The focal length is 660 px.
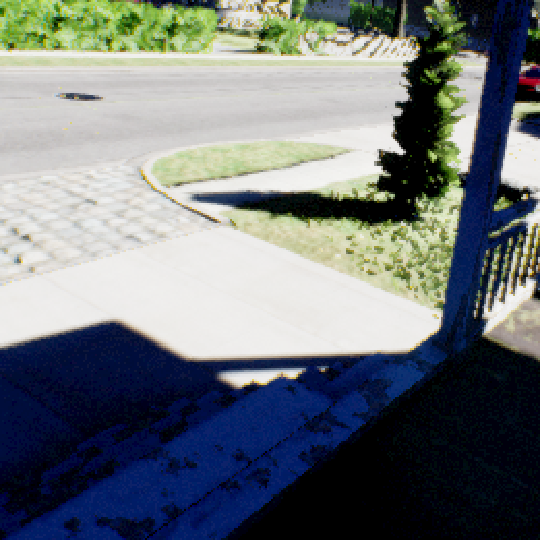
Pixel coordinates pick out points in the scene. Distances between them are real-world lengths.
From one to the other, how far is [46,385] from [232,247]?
3.63 m

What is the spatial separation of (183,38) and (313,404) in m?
26.3

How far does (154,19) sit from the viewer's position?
1059 inches

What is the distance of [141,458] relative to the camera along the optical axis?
13.0 feet

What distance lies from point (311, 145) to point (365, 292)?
7.39 meters

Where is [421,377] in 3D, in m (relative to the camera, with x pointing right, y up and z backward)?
(1.10, -0.76, -4.79)

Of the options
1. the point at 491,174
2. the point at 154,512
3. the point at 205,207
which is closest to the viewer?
the point at 154,512

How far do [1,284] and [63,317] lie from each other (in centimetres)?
103

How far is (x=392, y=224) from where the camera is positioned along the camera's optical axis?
1091 centimetres

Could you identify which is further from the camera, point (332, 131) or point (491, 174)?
point (332, 131)

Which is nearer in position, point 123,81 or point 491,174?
point 491,174

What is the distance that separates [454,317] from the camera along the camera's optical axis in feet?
16.5

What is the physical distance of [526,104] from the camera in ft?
87.9

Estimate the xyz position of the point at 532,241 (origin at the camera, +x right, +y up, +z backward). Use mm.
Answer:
(2516, 253, -6038)

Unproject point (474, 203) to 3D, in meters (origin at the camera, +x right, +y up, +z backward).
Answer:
(1.50, 0.47, -4.66)

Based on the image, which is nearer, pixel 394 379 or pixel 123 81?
pixel 394 379

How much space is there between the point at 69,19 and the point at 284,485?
24238mm

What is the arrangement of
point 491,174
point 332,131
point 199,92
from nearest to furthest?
point 491,174 < point 332,131 < point 199,92

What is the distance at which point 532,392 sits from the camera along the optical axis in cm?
483

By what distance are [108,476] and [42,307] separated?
4.24m

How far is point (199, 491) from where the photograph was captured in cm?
375

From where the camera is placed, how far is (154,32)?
1069 inches

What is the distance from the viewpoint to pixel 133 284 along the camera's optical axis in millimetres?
8354
